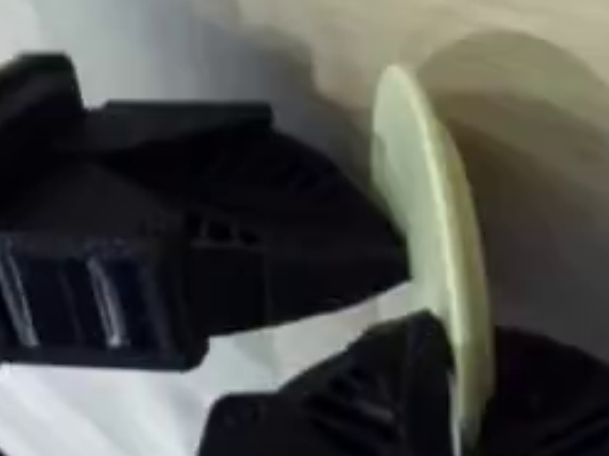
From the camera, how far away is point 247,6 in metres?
0.28

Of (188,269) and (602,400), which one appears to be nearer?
(602,400)

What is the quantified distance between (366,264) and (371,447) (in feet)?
0.26

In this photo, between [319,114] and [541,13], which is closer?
[541,13]

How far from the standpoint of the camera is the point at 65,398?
0.55 m

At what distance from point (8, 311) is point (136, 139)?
59mm

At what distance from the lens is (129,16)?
337 mm

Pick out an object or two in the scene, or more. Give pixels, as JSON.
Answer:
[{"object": "plate", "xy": [445, 213]}]

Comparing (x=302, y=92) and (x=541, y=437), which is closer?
(x=541, y=437)

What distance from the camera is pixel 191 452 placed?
441 mm

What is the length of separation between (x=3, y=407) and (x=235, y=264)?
1.620 feet

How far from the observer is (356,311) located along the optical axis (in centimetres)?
28.1

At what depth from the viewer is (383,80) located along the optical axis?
0.23m

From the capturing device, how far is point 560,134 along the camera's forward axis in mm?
204

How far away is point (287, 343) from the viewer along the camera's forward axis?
33.4 centimetres

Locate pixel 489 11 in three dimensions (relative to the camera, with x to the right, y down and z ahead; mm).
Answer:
(43, -51, 208)

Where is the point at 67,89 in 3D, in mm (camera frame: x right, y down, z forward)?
(-66, -39, 274)

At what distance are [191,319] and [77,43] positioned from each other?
0.19 m
